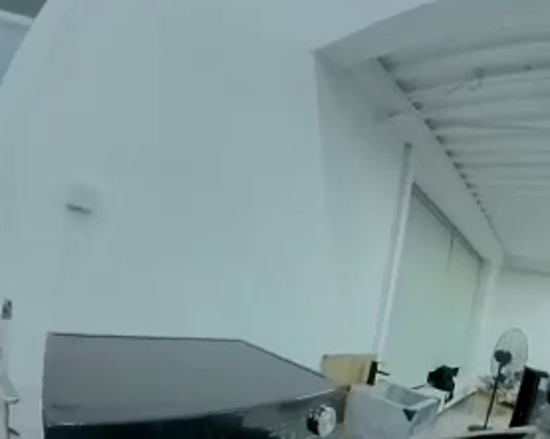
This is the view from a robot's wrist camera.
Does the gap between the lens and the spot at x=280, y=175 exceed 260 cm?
No
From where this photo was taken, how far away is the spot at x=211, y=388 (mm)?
476 mm
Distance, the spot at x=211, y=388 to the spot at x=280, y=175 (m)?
1.111 m
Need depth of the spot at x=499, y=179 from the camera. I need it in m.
2.535 m
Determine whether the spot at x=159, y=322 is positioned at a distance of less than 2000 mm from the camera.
Yes
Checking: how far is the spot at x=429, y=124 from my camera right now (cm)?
224.0 cm
